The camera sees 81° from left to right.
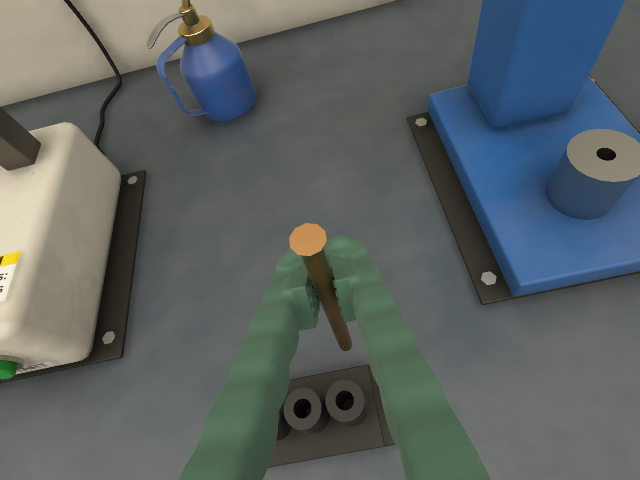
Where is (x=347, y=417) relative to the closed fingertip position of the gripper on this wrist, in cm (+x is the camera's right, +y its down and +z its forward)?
(1.6, 10.7, 8.0)

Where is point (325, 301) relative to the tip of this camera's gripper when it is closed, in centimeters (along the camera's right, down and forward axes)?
(0.0, 1.3, -2.0)

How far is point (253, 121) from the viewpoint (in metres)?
0.49

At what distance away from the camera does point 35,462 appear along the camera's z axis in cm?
32.2

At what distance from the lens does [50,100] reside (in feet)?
2.00

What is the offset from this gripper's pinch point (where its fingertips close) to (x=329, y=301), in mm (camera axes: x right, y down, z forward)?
(2, 13, -20)

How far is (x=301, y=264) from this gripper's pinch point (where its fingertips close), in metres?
0.02

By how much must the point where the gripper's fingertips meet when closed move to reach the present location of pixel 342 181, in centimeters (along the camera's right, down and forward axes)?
(2.3, -7.7, 24.5)

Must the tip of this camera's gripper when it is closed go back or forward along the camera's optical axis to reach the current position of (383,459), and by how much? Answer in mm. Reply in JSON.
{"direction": "forward", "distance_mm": 105}

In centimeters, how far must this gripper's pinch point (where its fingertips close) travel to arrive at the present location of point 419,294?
18.9

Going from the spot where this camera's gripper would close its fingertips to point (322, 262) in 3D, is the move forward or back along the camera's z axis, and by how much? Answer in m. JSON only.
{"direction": "back", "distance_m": 0.048}

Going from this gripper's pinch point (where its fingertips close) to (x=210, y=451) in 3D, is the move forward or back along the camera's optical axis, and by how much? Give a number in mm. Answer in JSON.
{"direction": "back", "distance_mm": 97}

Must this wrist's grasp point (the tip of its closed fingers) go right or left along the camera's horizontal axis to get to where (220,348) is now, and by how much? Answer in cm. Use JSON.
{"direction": "left", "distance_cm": 9.3}

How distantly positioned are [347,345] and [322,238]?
11.4 centimetres

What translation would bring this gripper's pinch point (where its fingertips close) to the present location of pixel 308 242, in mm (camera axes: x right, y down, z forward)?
(-6, -12, -56)

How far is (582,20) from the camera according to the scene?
0.29 meters

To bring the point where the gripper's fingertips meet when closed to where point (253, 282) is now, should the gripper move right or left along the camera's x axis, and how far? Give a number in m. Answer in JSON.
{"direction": "left", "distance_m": 0.068}

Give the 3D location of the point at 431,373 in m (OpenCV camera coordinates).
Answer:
(0.024, 0.029, 0.082)
